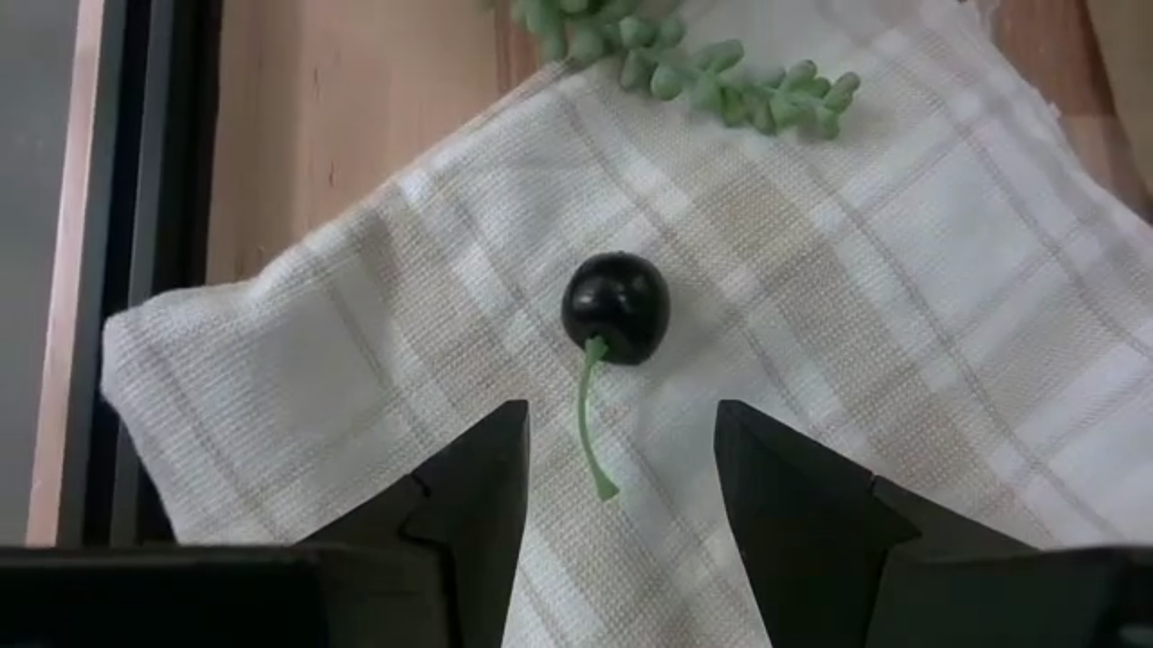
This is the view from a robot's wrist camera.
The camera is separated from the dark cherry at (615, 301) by 12.5 centimeters.
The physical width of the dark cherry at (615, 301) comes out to 2.4 centimeters.
